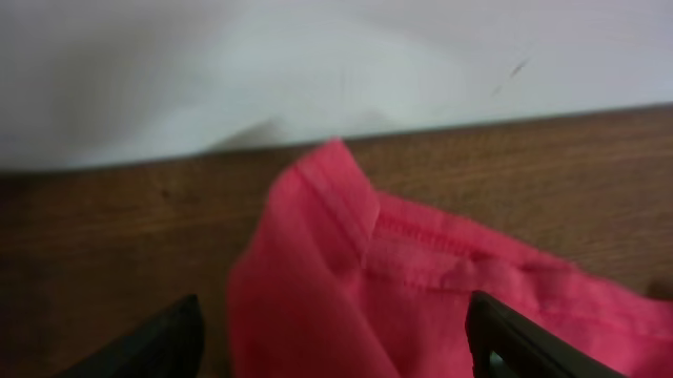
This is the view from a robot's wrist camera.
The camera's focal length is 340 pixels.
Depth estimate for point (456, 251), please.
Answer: 12.9 centimetres
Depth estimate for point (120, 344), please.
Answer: 6.6 centimetres
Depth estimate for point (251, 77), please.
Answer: 10.7 centimetres
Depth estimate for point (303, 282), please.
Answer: 11.8 centimetres
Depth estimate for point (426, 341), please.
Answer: 11.5 centimetres
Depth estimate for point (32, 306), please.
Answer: 11.7 centimetres
